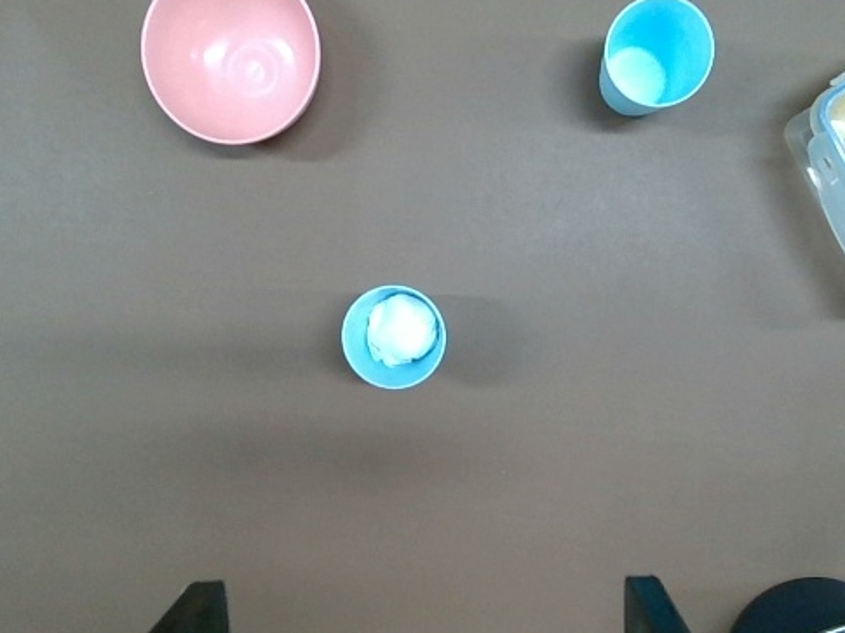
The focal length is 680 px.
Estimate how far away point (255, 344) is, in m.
0.579
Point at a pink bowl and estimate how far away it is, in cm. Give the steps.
Position in the image: (230, 46)
Edges: (141, 50), (319, 50)
Size in the image = 319 - 141 = 178 px
True size ~ 13.3 cm
Depth = focal length * true size / size in the image = 680 * 13.3 / 178 = 50.8 cm
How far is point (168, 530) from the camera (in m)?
0.601
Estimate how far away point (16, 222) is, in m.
0.569
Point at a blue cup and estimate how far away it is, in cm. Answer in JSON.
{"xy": [661, 46], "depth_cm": 52.6}
